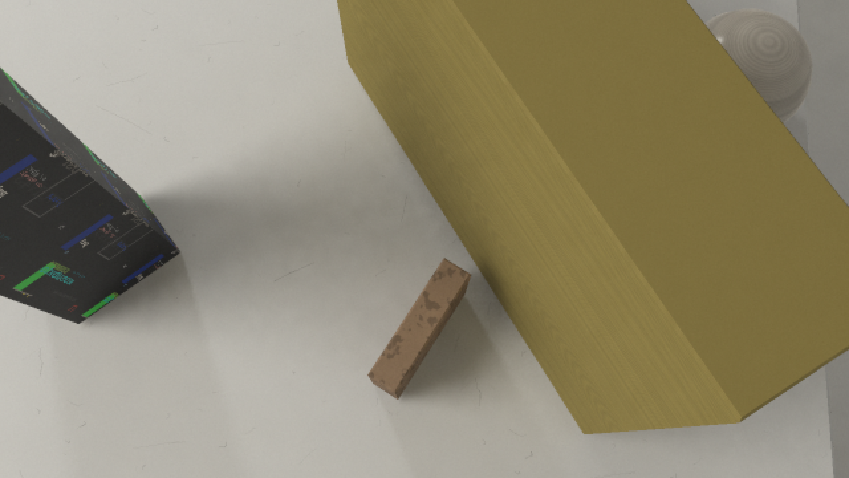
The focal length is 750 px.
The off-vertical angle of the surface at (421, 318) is 90 degrees.
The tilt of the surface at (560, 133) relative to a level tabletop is 0 degrees.
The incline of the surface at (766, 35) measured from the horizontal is 8 degrees.
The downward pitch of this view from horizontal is 74 degrees.
